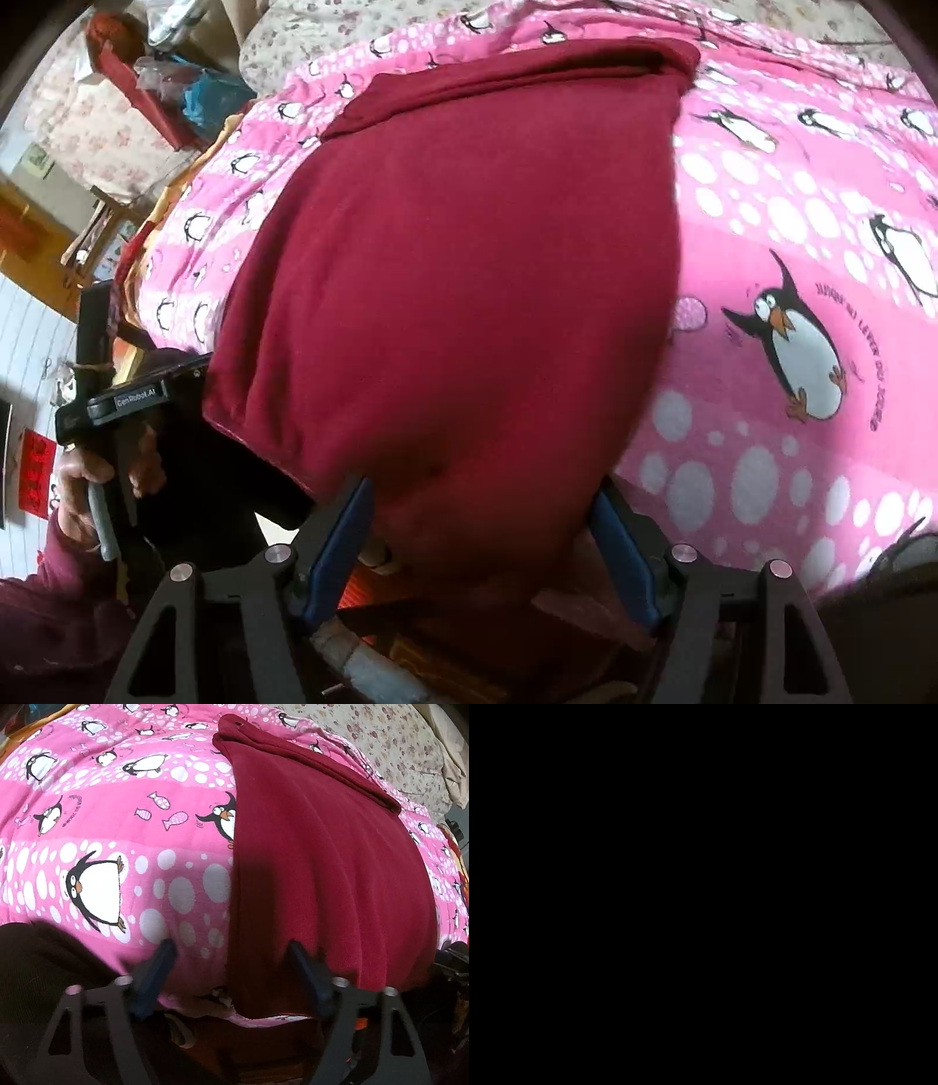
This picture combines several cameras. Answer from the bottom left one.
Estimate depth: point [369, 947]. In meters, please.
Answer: 0.115
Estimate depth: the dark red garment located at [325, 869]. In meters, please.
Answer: 0.115
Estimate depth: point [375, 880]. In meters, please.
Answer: 0.140
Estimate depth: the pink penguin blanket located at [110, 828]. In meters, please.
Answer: 0.113
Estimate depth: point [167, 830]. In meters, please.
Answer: 0.124
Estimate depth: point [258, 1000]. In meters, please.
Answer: 0.104
